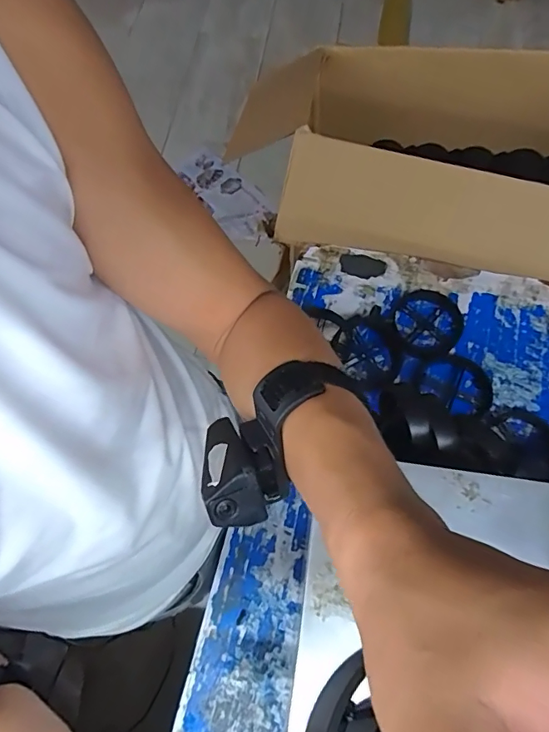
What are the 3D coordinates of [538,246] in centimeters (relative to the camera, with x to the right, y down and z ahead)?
(41.7, -18.8, 73.8)

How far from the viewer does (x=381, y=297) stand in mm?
708

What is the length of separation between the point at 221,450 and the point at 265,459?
2.8 cm

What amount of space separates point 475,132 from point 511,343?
2.101ft

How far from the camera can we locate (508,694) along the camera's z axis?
0.329 feet

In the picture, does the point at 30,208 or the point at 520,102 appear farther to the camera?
the point at 520,102

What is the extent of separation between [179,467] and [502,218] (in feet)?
2.17

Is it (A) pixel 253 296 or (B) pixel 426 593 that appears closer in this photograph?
(B) pixel 426 593

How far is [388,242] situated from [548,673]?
0.77 meters

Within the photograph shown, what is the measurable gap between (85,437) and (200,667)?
1.318ft

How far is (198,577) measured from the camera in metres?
0.55

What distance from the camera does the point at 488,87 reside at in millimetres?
977

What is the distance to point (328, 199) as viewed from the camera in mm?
822

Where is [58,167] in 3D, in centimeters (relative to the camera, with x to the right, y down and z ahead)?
(-9.3, -8.5, 20.1)

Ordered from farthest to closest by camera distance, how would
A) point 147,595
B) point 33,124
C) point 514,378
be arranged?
point 514,378, point 147,595, point 33,124

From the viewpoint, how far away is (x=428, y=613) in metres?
0.12

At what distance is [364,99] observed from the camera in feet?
3.65

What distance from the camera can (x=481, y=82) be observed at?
38.30 inches

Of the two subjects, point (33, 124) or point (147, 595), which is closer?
point (33, 124)

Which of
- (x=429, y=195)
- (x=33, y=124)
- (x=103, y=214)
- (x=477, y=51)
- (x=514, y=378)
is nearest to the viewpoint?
(x=33, y=124)

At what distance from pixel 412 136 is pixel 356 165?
0.45 metres

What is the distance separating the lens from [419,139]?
112.4 centimetres

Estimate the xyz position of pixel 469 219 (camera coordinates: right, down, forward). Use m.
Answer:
(0.317, -0.239, 0.760)
